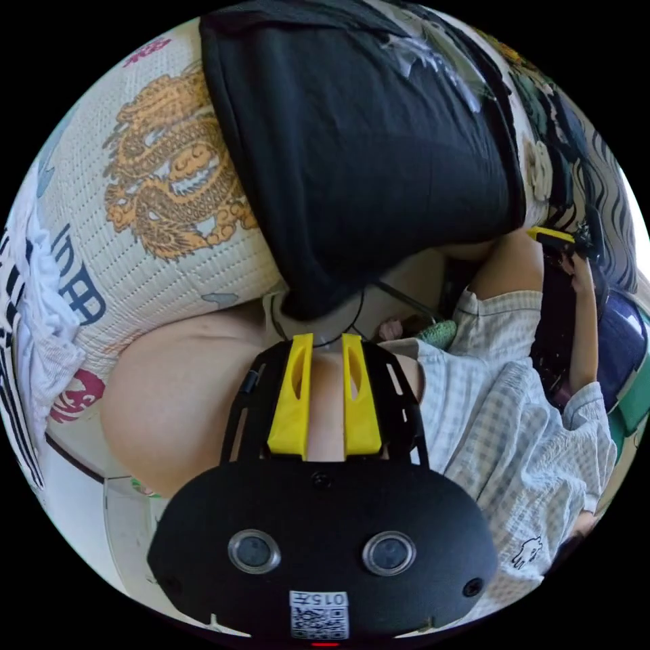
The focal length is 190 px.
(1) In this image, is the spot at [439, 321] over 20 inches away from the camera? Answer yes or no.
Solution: No
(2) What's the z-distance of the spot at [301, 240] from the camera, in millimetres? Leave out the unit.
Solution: 149
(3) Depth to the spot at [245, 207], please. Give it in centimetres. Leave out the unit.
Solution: 12.0
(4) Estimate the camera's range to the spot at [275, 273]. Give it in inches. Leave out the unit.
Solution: 6.9
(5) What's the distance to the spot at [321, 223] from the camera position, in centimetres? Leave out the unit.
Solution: 15.4
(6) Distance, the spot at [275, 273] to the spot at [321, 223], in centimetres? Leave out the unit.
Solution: 6.5
